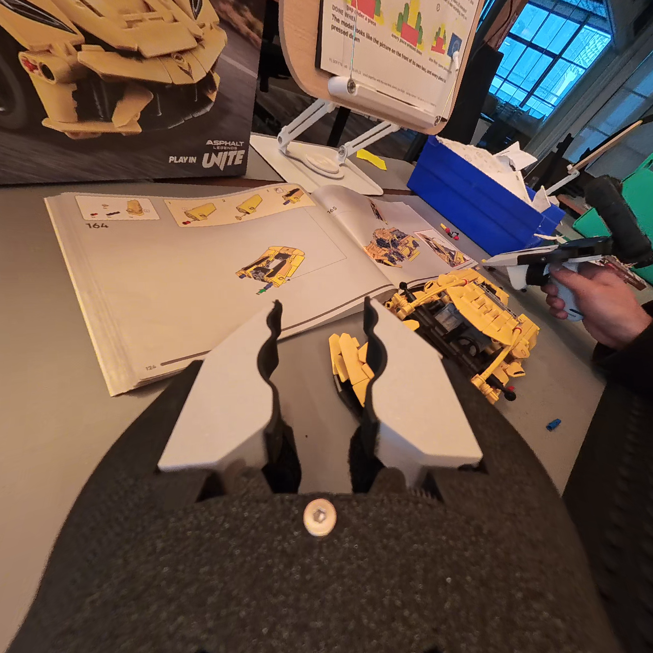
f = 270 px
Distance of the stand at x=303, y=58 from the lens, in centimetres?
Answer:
About 27.8 centimetres
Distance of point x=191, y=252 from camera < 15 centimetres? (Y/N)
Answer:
N
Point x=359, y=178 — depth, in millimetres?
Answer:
About 530 millimetres
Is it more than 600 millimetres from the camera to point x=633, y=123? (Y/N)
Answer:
Y
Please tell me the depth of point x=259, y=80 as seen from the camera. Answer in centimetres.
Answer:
About 197.2 centimetres
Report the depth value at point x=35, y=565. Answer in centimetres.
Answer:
About 10.8 centimetres
